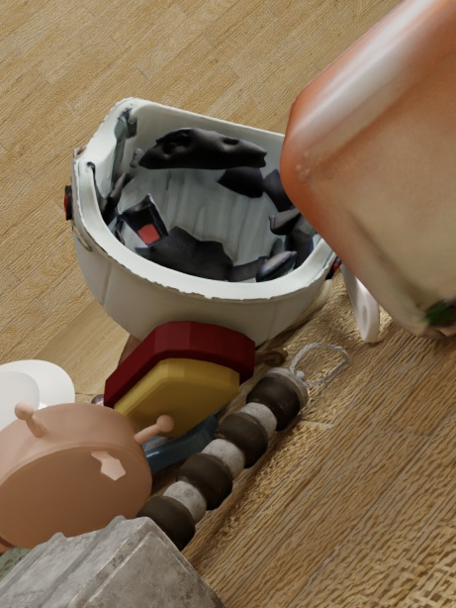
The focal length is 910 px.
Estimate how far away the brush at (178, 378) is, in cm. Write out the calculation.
Edge pixels: (221, 326), (136, 430)
Actual size parallel to the image plane ≈ 10.9 cm
Apparent size = √((221 − 136)² + (430 − 326)²) = 134 px
Distance = focal length × actual size / apparent size = 910 × 10.9 / 134 = 74.0 cm
